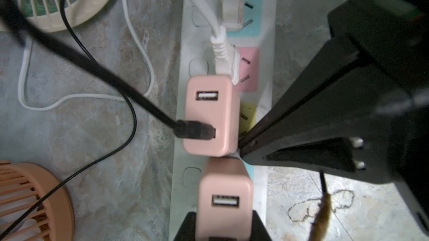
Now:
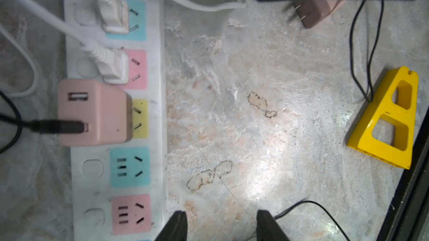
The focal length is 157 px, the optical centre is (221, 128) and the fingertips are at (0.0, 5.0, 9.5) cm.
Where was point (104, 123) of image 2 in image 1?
[229, 129]
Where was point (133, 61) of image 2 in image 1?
[244, 60]
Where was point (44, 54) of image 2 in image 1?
[159, 61]
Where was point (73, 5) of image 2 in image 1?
[192, 7]
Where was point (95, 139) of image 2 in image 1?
[221, 148]
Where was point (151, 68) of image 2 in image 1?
[263, 67]
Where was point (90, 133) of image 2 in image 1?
[217, 140]
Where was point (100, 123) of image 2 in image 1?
[228, 128]
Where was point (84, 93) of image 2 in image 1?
[213, 92]
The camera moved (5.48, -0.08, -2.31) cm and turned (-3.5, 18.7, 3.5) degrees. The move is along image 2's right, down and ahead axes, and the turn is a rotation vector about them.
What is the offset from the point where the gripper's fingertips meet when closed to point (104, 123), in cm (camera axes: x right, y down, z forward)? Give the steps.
Same point in image 1: (229, 129)
Lens distortion: small
With the camera's turn undone = (229, 129) rotated by (3.5, -18.7, -3.5) degrees = (176, 120)
Shift in x = 176 - 104 = 72 px
Pixels from centre = 176 - 221 = -45 px
Depth = (focal length * move right - pixels from centre * move ahead) / shift = (157 * 5.48 - (-45) * (-2.31)) / 72 = (860.36 - 103.95) / 72 = 756.41 / 72 = 10.5 cm
Right of the camera = (x - centre x) * depth / focal length = (104 - 221) * 10.5 / 157 = -7.8 cm
Down from the camera = (y - centre y) * depth / focal length = (123 - 128) * 10.5 / 157 = -0.3 cm
Offset = (right, down, depth) - fingertips = (-7.8, -0.3, 10.5) - (0.0, 5.0, 9.5) = (-7.8, -5.3, 1.0) cm
Would closing now pinch that exact spot? no
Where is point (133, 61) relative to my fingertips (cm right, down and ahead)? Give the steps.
Same point in image 1: (244, 60)
Lens distortion: small
With the camera's turn undone = (244, 60) rotated by (3.5, -18.7, -3.5) degrees = (187, 48)
Shift in x = 187 - 133 = 54 px
Pixels from centre = 187 - 221 = -34 px
Depth = (focal length * move right - pixels from centre * move ahead) / shift = (157 * 5.48 - (-34) * (-2.31)) / 54 = (860.36 - 78.54) / 54 = 781.82 / 54 = 14.5 cm
Right of the camera ~ -8.1 cm
Down from the camera ~ -5.8 cm
Offset = (right, down, depth) - fingertips = (-8.1, -5.8, 14.5) - (0.0, 5.0, 9.5) = (-8.1, -10.8, 5.0) cm
Would closing now pinch that exact spot? no
